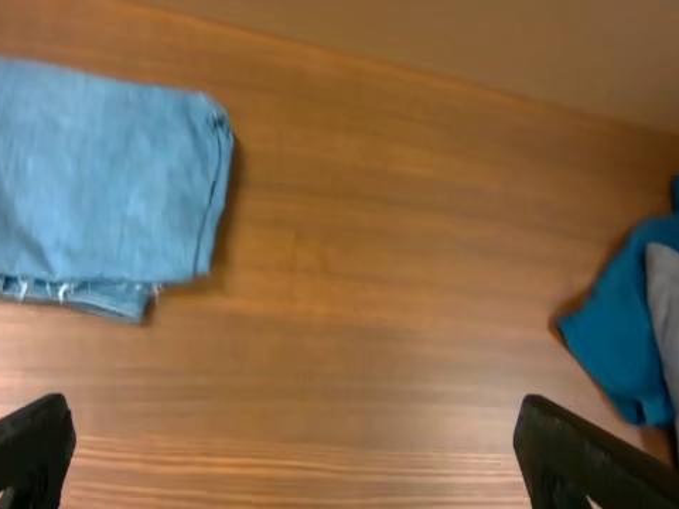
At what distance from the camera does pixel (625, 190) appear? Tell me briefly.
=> Roughly 73.7 centimetres from the viewpoint.
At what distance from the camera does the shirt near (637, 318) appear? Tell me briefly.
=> Roughly 61.9 centimetres from the viewpoint.
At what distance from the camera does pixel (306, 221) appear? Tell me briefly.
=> Roughly 51.9 centimetres from the viewpoint.
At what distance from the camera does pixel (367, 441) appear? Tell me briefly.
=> Roughly 45.3 centimetres from the viewpoint.
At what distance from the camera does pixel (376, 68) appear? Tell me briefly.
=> Roughly 64.7 centimetres from the viewpoint.
